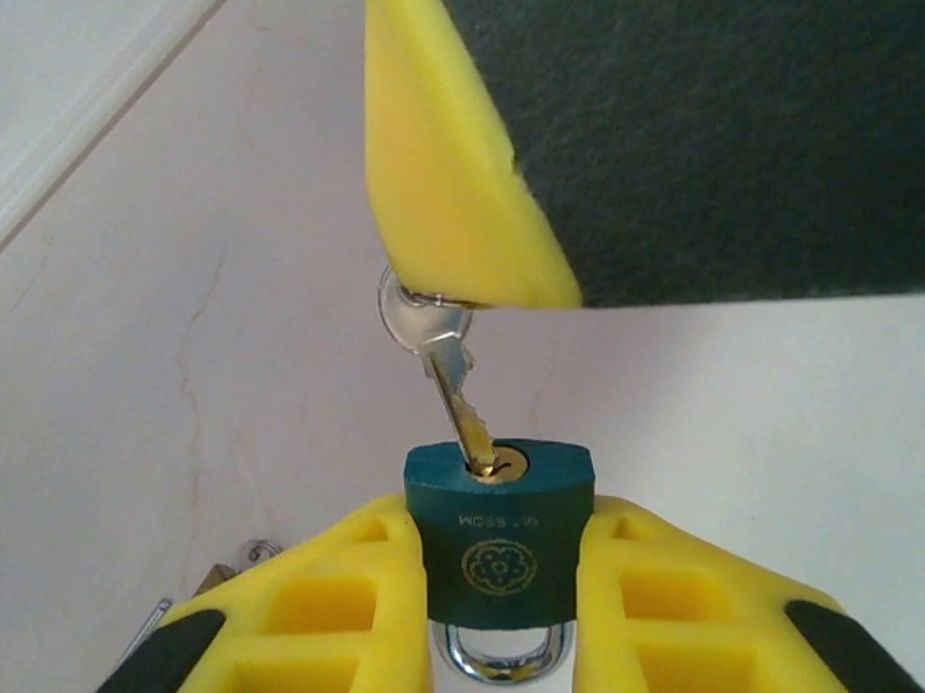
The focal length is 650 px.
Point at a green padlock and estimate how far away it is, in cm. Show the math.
Position in the image: (497, 536)
Opposite edges: (499, 440), (499, 629)
Span in the image = 629 - 440 = 189 px
True span ~ 2.5 cm
Depth = focal length * true span / span in the image = 650 * 2.5 / 189 = 8.6 cm
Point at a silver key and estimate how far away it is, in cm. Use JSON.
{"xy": [447, 373], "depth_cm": 8.5}
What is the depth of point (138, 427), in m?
0.33
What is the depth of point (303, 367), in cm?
31.0
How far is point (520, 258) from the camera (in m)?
0.05
